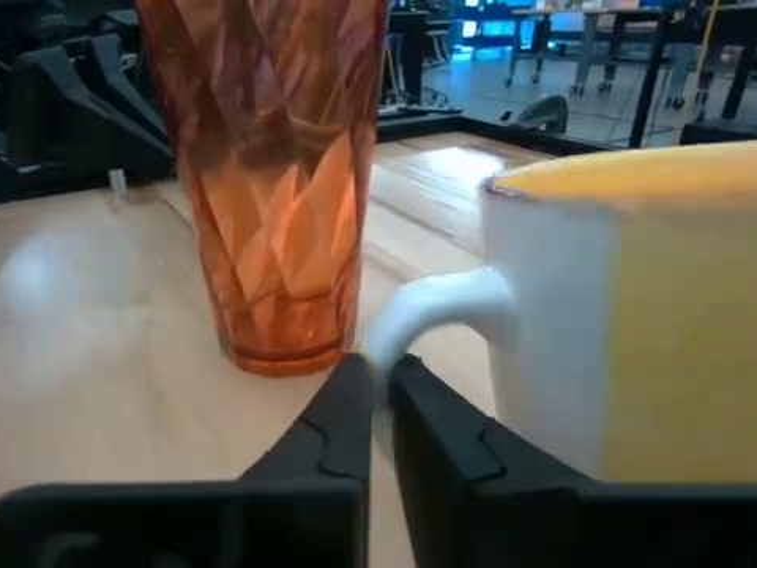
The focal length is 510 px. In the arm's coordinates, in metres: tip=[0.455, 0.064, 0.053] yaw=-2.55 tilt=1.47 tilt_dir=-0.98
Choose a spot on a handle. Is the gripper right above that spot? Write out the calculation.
Handle: at (431, 316)
Spot straight below the gripper: (388, 374)
Error right in the picture ≈ 0.008 m
Error up in the picture ≈ -0.001 m
Picture right, in the arm's axes = (cos(yaw), sin(yaw)) = (cos(-2.55), sin(-2.55)) = (-0.830, -0.558)
Picture up, in the arm's axes = (-sin(yaw), cos(yaw)) = (0.558, -0.830)
Move = error right · picture right + error up · picture up = 0.008 · (-0.830, -0.558) + (-0.001) · (0.558, -0.830) = (-0.007, -0.004) m
New position = tip + move = (0.455, 0.064) + (-0.007, -0.004) = (0.448, 0.060) m
Length of the move = √((-0.007)² + (-0.004)²) = 0.008 m
Lined up (within 0.02 m)? 0.008 < 0.02, so yes
